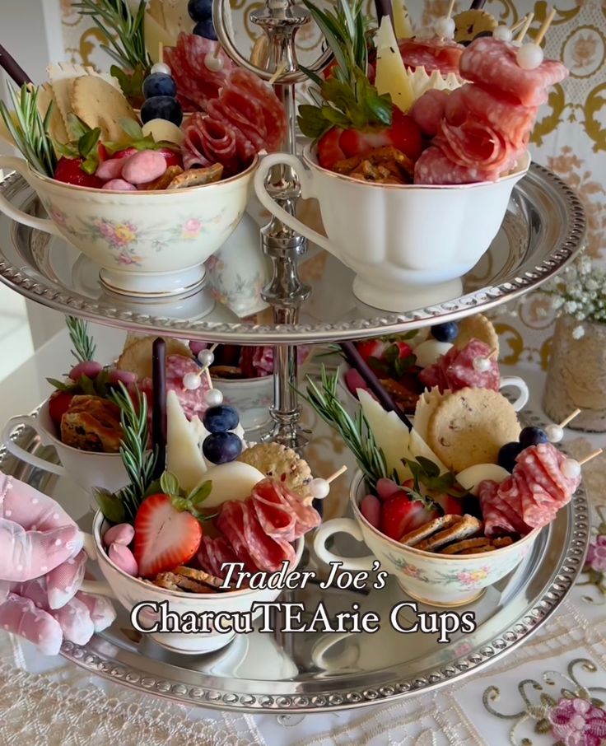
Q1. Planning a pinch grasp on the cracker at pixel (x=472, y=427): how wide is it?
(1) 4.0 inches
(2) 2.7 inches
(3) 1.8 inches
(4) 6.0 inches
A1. (3) 1.8 inches

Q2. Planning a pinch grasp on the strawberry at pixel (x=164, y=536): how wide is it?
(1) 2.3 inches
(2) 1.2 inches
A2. (2) 1.2 inches

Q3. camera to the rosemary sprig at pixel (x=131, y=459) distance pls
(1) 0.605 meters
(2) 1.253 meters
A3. (1) 0.605 meters

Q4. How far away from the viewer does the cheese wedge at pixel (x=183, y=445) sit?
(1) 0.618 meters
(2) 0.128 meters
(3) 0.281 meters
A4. (1) 0.618 meters

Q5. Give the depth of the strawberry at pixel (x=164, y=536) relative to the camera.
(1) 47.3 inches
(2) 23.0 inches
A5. (2) 23.0 inches

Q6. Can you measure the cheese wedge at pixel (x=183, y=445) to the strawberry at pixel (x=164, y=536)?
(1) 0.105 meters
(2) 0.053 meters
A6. (2) 0.053 meters

